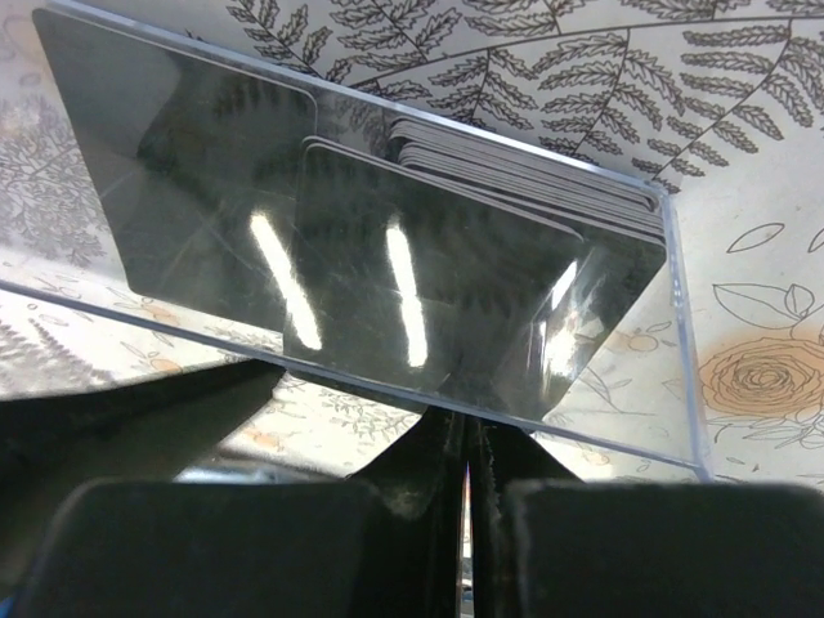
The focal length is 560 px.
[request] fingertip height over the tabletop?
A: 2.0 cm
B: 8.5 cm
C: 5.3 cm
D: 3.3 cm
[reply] A: 2.0 cm
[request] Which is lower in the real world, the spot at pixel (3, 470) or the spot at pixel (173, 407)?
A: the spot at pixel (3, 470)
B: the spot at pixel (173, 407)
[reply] B: the spot at pixel (173, 407)
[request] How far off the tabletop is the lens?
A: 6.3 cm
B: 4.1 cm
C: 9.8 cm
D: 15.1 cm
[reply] C: 9.8 cm
